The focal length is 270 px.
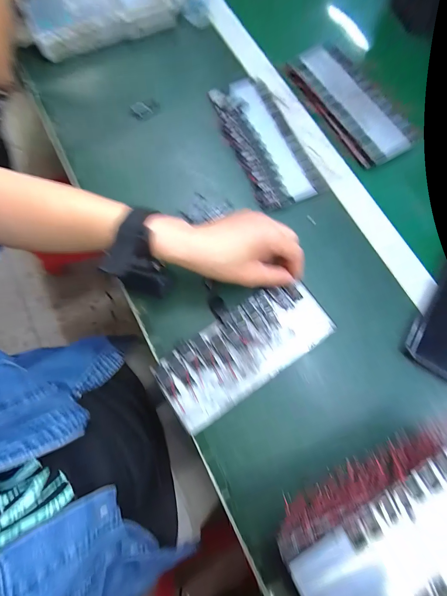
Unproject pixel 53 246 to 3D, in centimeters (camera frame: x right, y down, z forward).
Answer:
(-17.6, -5.3, 28.2)

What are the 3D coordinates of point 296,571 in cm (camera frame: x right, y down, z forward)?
(5.7, 21.5, 21.4)

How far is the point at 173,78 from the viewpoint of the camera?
403 mm

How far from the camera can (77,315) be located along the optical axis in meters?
1.011

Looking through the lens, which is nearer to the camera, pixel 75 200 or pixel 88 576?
pixel 88 576

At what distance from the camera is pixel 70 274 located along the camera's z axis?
1.018 m

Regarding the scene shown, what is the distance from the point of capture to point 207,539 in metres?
0.861

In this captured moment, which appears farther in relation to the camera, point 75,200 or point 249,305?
point 249,305

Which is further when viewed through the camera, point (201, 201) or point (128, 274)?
point (201, 201)

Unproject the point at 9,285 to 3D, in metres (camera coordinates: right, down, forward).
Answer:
(-0.753, -0.044, 0.960)

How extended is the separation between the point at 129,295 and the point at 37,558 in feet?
0.730

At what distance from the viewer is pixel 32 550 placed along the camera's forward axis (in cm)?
17.3

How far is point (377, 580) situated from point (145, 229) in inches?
13.65

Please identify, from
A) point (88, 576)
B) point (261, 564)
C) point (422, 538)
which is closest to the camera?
point (88, 576)

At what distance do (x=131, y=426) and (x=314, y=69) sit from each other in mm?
569

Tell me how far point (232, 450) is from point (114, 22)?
608mm

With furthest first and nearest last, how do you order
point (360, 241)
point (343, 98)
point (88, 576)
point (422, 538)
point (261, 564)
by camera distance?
point (343, 98) → point (360, 241) → point (261, 564) → point (422, 538) → point (88, 576)

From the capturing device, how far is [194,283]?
1.083 feet

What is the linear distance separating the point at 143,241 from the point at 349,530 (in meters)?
0.304

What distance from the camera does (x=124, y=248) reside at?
26.6cm

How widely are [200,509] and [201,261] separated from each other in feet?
1.190

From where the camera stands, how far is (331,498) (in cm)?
24.7

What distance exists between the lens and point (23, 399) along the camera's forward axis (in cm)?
22.2
